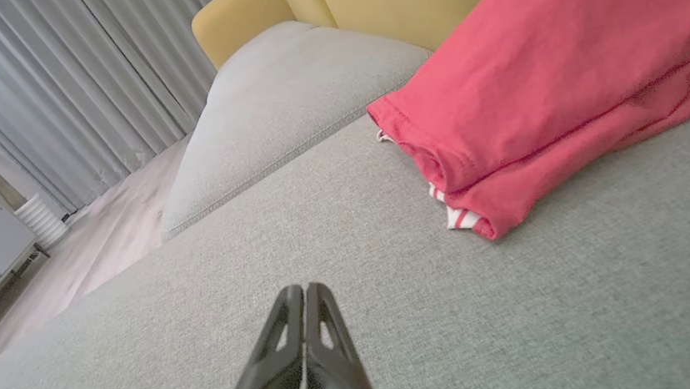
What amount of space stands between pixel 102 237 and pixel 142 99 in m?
1.654

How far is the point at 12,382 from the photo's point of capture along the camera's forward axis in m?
0.352

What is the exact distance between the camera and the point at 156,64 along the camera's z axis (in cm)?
348.9

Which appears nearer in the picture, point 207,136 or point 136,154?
point 207,136

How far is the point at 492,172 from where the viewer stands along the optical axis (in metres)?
0.220

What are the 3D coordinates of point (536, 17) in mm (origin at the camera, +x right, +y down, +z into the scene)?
(104, -96, 255)

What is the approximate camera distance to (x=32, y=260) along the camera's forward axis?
2882mm

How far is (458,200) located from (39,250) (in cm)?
350.3

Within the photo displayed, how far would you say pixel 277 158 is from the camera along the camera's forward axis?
0.635 m

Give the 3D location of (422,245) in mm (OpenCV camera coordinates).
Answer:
(41, 28, 226)

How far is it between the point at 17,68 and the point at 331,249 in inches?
162.66

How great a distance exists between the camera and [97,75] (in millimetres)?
3408

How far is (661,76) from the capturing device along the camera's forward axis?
225 mm

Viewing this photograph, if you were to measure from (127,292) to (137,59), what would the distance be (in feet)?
11.886

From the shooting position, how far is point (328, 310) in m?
0.092

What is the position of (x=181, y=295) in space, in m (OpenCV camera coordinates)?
(-0.129, 0.078, 0.306)

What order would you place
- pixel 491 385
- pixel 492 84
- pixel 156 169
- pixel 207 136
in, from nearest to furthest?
pixel 491 385
pixel 492 84
pixel 207 136
pixel 156 169

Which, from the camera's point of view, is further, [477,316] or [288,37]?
[288,37]

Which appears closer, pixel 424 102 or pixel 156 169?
pixel 424 102

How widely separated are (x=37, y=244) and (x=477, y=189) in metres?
3.530

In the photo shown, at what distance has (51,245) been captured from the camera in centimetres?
295.6

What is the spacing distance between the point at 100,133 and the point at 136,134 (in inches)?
12.10

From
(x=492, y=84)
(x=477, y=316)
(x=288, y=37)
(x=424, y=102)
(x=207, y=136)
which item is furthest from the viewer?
(x=288, y=37)
